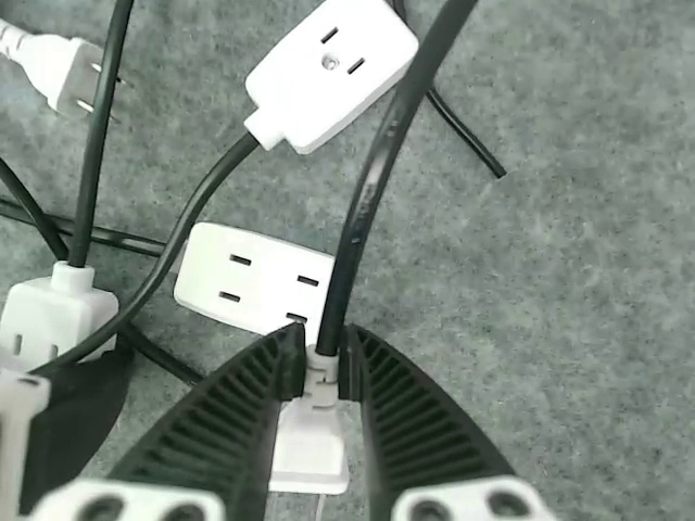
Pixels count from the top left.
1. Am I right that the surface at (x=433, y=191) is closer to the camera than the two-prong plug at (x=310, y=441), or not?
no
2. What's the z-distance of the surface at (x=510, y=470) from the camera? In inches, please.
Its depth is about 3.3 in.
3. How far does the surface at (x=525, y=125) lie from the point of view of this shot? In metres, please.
Its depth is about 0.171 m.
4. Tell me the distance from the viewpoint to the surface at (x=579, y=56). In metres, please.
0.170 m from the camera.
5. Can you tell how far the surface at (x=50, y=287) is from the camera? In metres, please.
Approximately 0.152 m.
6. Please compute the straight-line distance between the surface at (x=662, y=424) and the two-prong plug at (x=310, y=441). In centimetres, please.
13.5 cm
